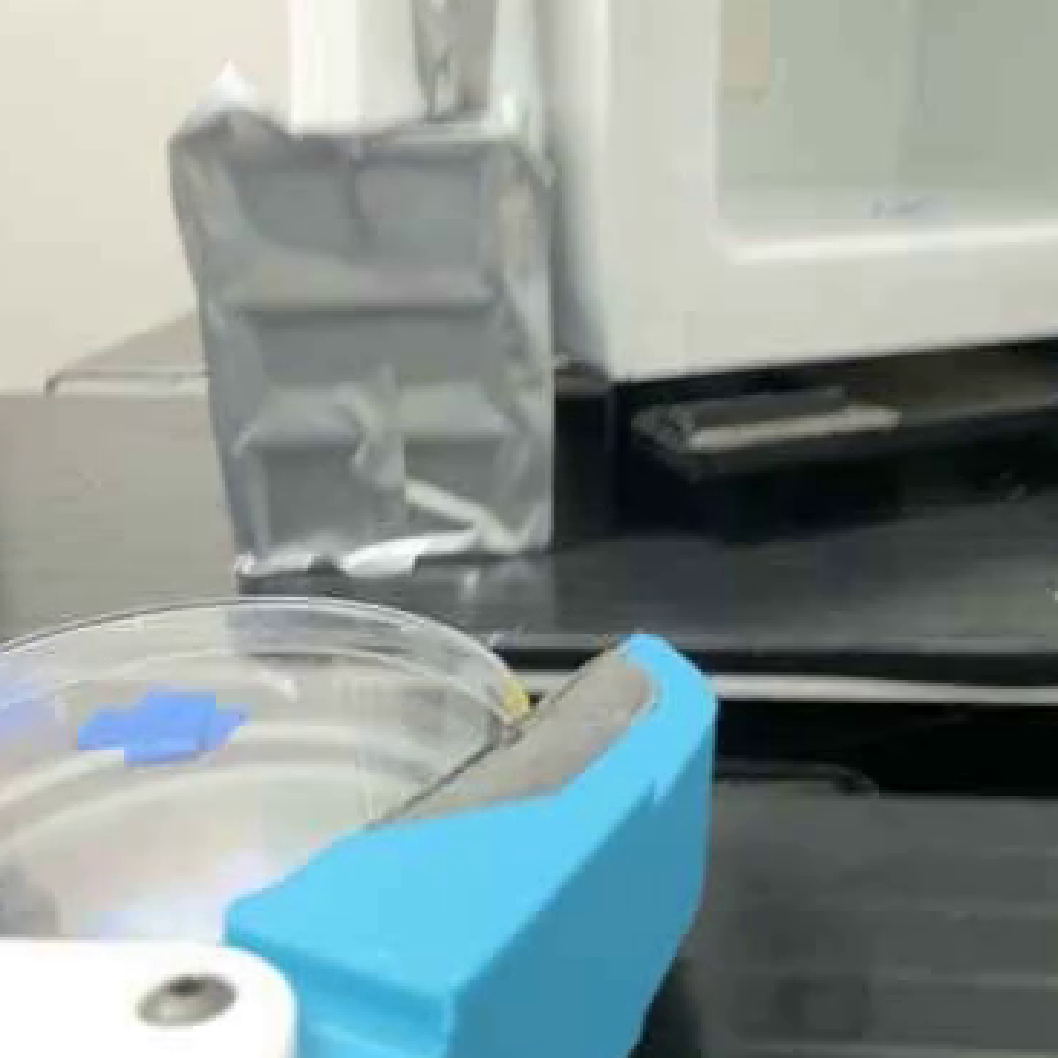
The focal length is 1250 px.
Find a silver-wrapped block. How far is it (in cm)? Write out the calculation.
Pixel: (373, 353)
Edge pixels: (358, 129), (373, 576)
Size in the image = √((373 − 358)² + (576 − 129)²) = 447 px
True size ≈ 11.5 cm
Depth = focal length × true size / size in the image = 1250 × 11.5 / 447 = 32.2 cm
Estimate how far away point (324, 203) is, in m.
0.313
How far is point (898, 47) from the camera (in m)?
0.677
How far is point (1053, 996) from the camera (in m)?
0.169
